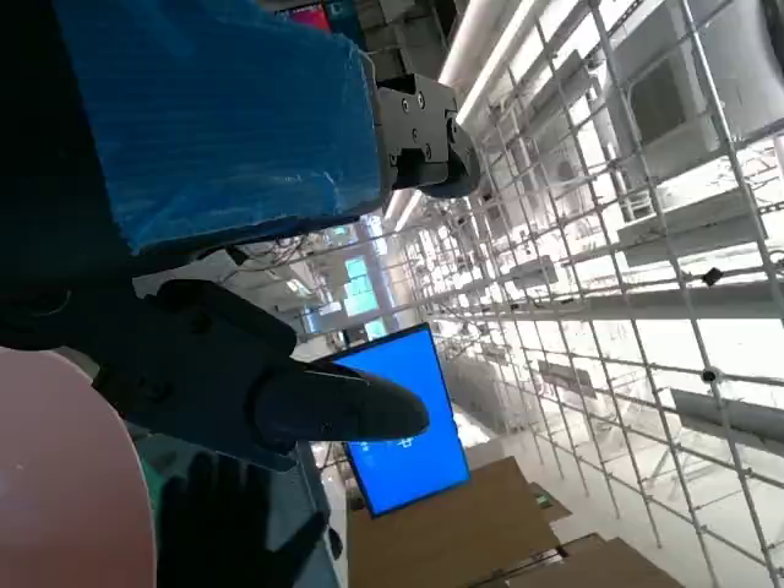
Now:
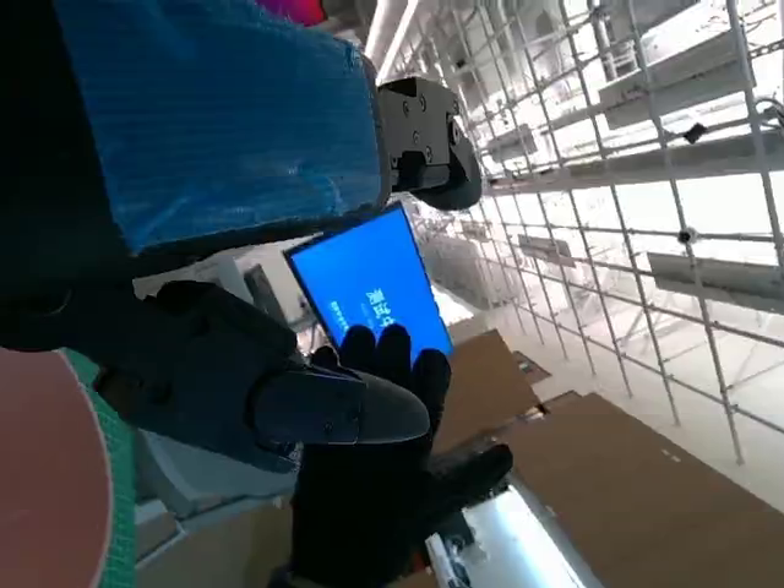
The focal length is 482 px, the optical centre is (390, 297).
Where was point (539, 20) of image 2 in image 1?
[561, 166]
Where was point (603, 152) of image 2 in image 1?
[623, 287]
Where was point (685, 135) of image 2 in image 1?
[703, 277]
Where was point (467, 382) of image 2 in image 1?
[480, 513]
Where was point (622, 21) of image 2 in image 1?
[638, 173]
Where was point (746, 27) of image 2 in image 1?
[753, 186]
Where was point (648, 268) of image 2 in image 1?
[672, 406]
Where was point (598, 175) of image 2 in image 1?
[618, 308]
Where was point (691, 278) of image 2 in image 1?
[718, 420]
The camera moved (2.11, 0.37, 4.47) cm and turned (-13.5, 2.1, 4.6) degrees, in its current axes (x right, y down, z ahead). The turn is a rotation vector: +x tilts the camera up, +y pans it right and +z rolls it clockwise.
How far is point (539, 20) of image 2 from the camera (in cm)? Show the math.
Same point in image 1: (561, 166)
Lens distortion: small
Corrected for the turn = (561, 166) rotated by (13.5, -2.1, -4.6) degrees = (541, 21)
Disparity in x = 541 − 539 = 2 px, too small to triangulate
Depth by eye ≈ 361.0 cm
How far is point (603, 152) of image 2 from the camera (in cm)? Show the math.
Same point in image 1: (623, 287)
Lens distortion: small
Corrected for the turn = (623, 287) rotated by (13.5, -2.1, -4.6) degrees = (604, 153)
Disparity in x = 604 − 603 = 1 px, too small to triangulate
Depth by eye ≈ 346.8 cm
